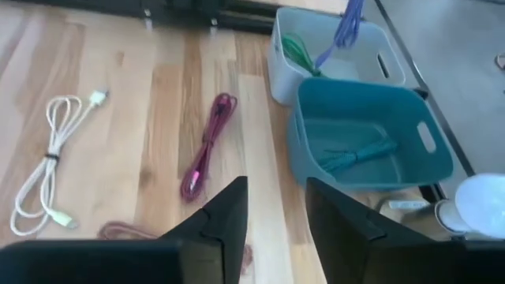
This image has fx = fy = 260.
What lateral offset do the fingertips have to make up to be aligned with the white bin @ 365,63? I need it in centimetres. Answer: right by 19.3
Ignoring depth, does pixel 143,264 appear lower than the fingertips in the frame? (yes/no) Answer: Yes
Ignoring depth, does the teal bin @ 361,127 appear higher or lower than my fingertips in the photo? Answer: Higher
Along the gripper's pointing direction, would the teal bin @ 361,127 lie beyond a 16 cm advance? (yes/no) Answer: Yes
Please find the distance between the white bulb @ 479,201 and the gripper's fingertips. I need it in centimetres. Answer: 22.9
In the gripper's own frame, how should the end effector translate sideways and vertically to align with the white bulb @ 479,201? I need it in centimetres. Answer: right by 19.2, down by 7.4
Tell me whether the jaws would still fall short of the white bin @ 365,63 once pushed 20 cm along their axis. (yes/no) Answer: Yes
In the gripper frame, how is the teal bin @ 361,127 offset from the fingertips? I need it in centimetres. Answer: right by 16.5, down by 6.7, forward by 30.4
